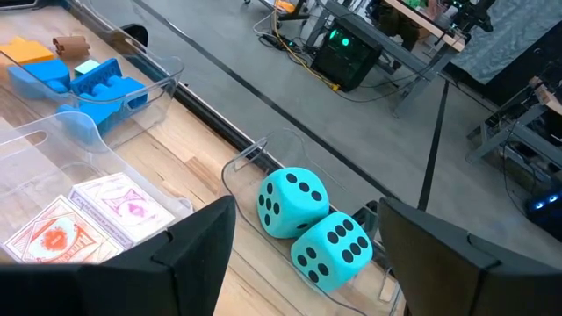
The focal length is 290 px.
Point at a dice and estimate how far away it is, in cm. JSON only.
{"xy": [293, 203], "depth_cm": 38.2}
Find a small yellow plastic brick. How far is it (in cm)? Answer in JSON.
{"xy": [24, 51], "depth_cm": 41.6}
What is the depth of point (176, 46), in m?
2.21
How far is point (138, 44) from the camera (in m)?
0.55
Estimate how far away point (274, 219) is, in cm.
40.3
